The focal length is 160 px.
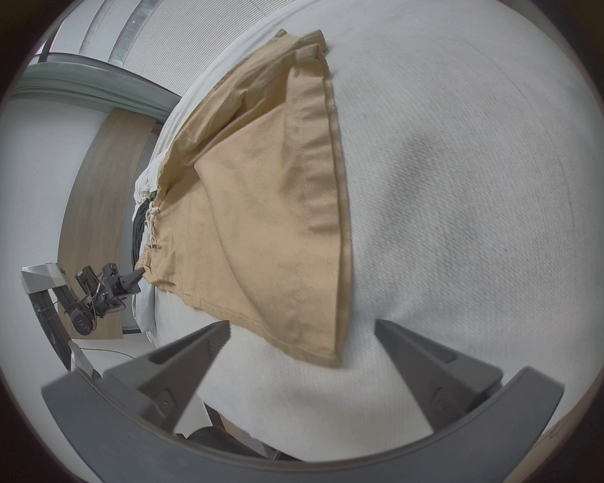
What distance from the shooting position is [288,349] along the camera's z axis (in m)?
0.097

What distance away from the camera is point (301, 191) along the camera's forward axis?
10.3 cm

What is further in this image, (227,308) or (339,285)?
(227,308)

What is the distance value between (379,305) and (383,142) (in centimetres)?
8.6

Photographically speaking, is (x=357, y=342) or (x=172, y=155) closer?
(x=357, y=342)

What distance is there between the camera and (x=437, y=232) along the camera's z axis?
0.060 metres

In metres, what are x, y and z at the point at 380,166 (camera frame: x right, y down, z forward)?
(0.042, -0.040, 0.077)

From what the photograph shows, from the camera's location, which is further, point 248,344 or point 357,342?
point 248,344

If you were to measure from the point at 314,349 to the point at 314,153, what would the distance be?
12.0cm

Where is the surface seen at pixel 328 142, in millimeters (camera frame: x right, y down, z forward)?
(17, -61, 91)

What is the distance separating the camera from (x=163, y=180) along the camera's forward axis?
0.755 feet

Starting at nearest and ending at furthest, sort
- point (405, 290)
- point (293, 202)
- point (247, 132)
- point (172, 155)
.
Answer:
1. point (405, 290)
2. point (293, 202)
3. point (247, 132)
4. point (172, 155)

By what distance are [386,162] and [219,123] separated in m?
0.180

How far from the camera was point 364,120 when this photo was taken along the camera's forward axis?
0.269 feet

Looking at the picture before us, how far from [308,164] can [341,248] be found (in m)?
0.058

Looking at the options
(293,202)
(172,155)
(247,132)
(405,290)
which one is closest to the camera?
(405,290)

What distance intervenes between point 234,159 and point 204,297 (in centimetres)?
15.2

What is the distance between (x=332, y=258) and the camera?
0.281 feet

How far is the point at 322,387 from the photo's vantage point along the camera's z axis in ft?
0.267

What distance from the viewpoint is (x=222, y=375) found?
0.140 meters

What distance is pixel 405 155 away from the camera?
2.72 inches

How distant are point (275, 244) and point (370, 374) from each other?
0.095 m

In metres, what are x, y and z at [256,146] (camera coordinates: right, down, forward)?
(-0.040, -0.086, 0.130)
